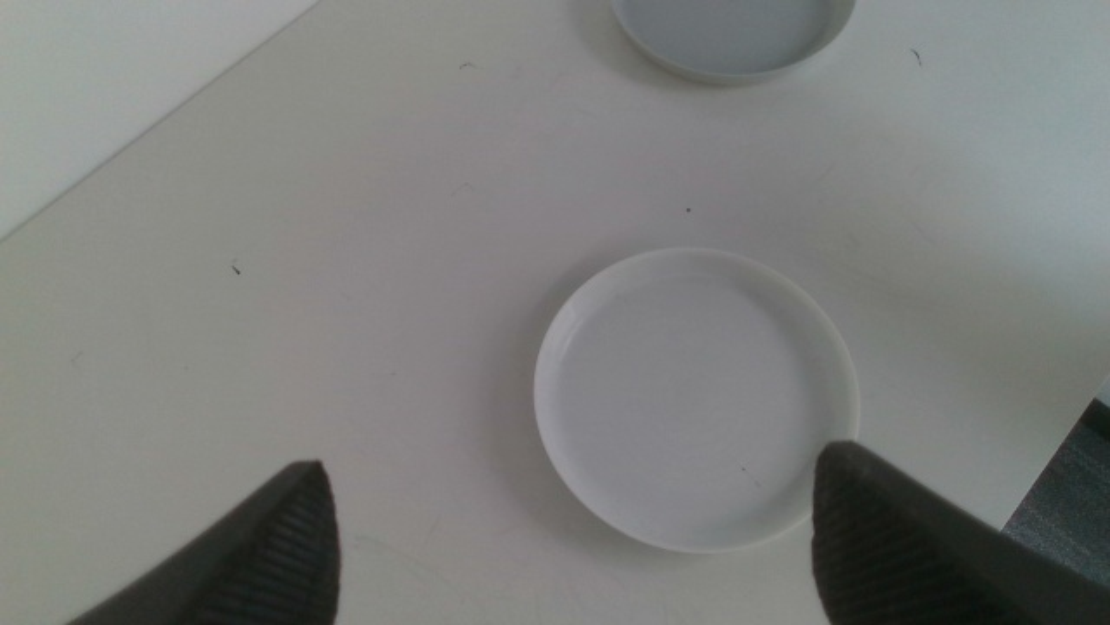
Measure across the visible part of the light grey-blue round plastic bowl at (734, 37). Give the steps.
Actual span ~ 14.8 cm
Edges: (632, 43), (829, 43)
Span in the image = 829 - 632 = 197 px
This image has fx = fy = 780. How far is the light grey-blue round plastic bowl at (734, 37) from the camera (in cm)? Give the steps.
Depth = focal length * actual span / span in the image = 780 * 14.8 / 197 = 58.6 cm
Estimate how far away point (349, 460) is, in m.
0.474
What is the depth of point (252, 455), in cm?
48.0
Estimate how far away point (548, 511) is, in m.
0.453
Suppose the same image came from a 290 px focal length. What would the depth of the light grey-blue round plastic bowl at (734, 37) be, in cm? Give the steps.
Depth = focal length * actual span / span in the image = 290 * 14.8 / 197 = 21.8 cm
